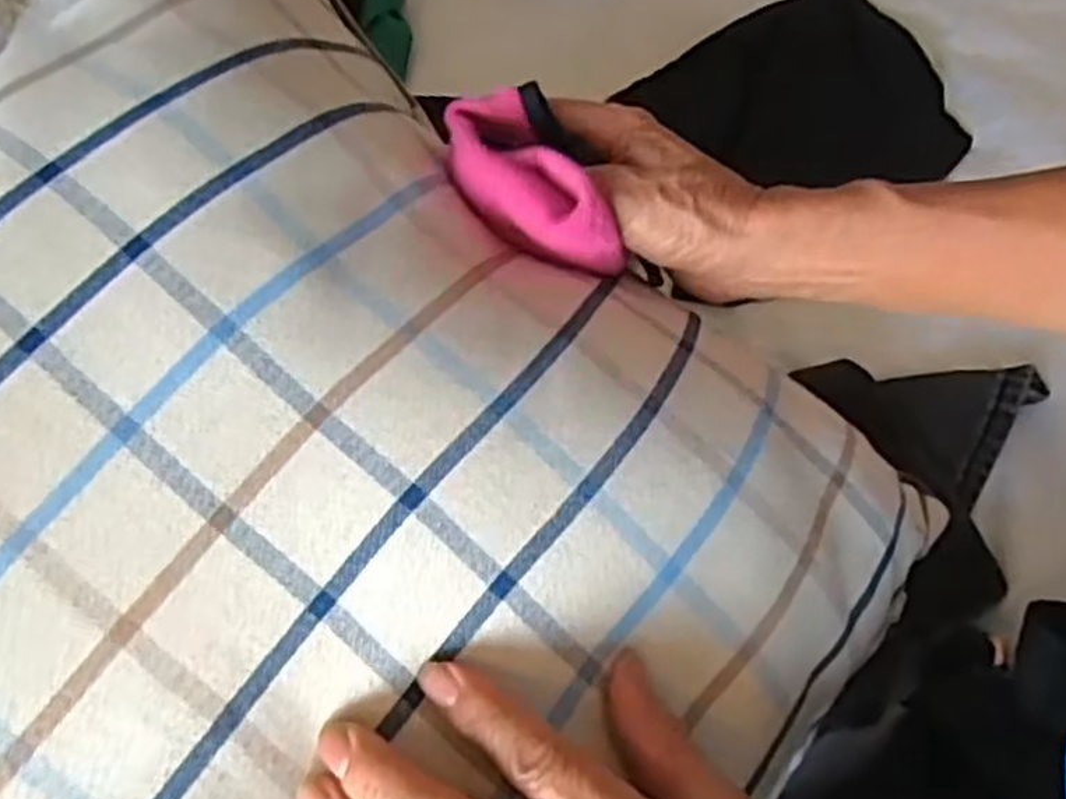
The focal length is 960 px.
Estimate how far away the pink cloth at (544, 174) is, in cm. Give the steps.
Edge pixels: (483, 96), (597, 277)
Real span ≈ 8.8 cm
Span in pixels = √((597 − 483)² + (277 − 96)²) = 214 px
Distance from the camera = focal length × real span ÷ span in pixels = 960 × 8.8 ÷ 214 = 39.5 cm
